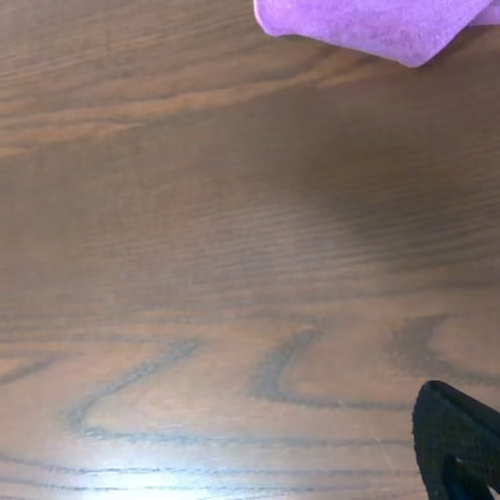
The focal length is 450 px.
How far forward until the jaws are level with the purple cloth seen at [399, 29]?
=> around 250 millimeters
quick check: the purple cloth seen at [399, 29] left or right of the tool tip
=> right
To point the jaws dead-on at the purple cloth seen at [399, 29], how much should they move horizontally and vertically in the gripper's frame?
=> right: 133 millimeters, then up: 80 millimeters
